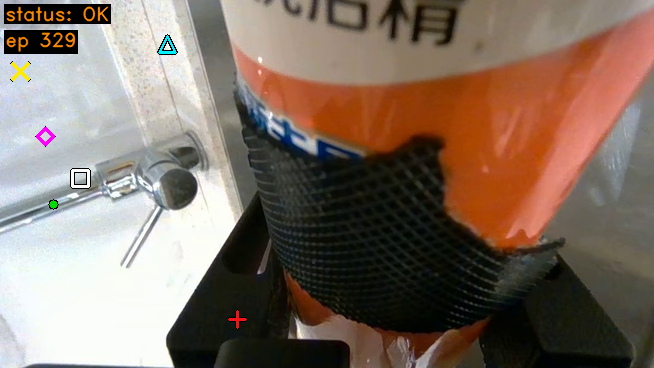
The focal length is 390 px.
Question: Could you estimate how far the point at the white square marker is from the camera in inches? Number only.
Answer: 17.6

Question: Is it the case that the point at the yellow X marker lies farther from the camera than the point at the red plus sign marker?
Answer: yep

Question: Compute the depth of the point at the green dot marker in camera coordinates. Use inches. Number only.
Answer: 15.4

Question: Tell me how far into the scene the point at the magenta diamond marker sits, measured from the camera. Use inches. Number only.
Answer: 16.4

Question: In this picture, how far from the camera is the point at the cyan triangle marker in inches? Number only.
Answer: 16.5

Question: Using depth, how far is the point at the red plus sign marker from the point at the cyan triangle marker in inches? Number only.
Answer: 16.3

